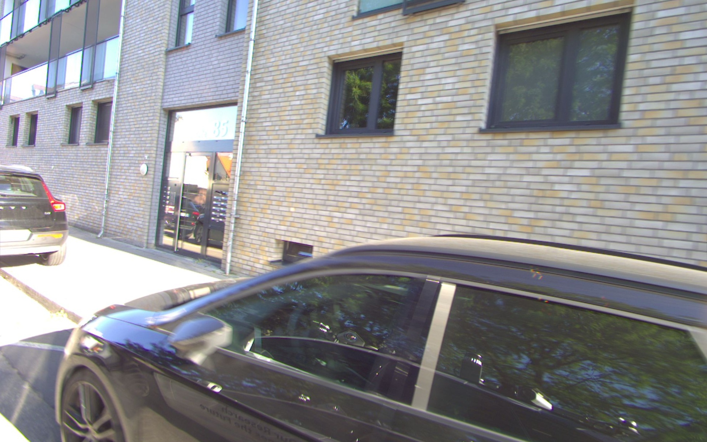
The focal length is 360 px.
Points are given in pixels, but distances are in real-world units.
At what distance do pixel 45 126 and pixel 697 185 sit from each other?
17.4 meters

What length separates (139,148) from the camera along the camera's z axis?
30.1ft

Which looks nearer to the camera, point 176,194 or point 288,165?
point 288,165

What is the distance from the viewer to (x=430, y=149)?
16.0 ft

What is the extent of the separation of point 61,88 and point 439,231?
47.1 ft

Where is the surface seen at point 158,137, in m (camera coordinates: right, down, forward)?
(-4.75, -2.16, 8.79)

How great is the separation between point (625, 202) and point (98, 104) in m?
13.2

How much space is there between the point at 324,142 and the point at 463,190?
7.88ft

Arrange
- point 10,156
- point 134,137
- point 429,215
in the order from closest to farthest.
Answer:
point 429,215, point 134,137, point 10,156

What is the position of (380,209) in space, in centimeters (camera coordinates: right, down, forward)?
(37, -30, 524)

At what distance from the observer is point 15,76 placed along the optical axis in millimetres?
15277

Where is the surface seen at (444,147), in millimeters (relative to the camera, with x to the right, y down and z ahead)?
(1172, -1054, 4756)

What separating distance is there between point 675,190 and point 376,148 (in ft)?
11.0

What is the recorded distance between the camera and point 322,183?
587cm

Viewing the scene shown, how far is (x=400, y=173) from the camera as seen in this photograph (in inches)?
200

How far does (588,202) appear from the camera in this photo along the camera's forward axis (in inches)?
152

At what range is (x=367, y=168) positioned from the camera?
17.6ft

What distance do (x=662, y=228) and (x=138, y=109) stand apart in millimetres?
10694

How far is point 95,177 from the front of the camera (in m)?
10.5

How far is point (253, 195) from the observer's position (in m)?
6.73

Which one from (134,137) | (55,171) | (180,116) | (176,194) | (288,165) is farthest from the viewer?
(55,171)

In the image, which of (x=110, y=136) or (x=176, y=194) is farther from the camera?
(x=110, y=136)
